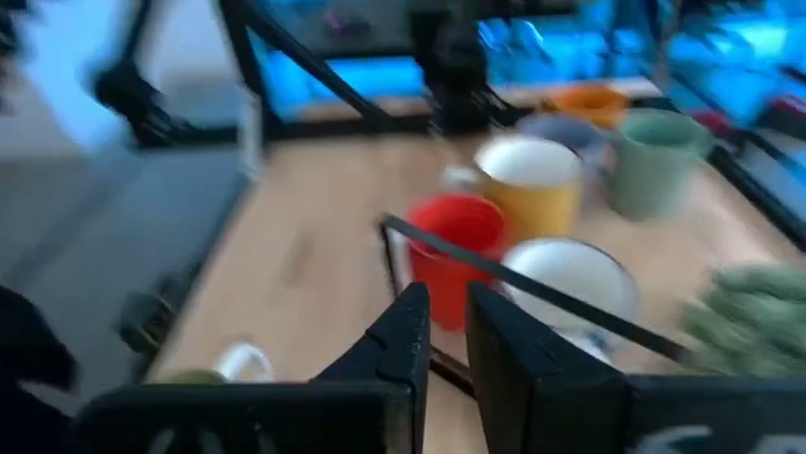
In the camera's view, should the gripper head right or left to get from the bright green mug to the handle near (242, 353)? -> Left
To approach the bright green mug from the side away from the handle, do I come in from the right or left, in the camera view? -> Right
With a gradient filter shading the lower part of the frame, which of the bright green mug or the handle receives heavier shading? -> The handle
